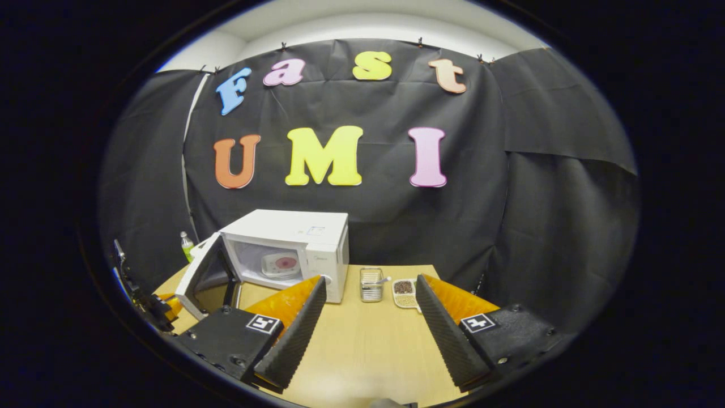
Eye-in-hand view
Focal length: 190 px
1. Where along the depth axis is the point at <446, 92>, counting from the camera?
65.5 cm.
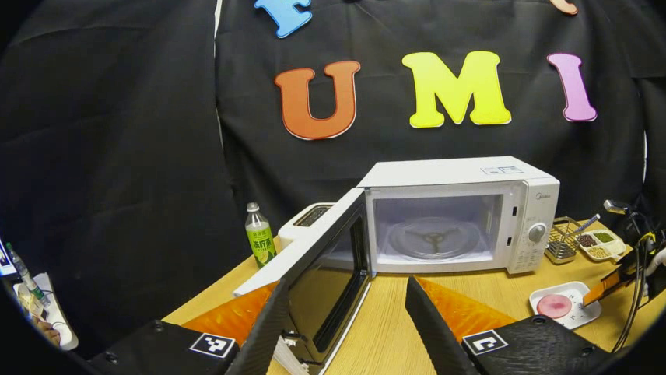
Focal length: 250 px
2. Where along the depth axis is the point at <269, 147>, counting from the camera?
82.7 cm.
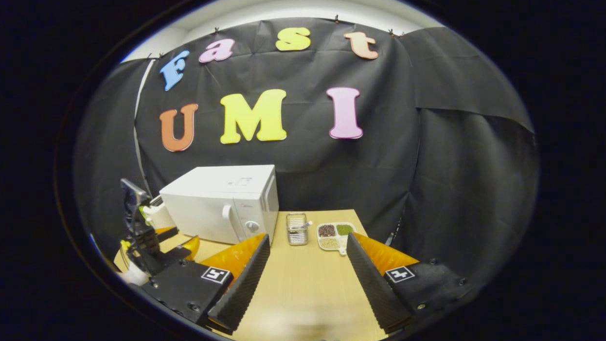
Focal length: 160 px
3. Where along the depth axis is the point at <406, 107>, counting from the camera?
66.8 cm.
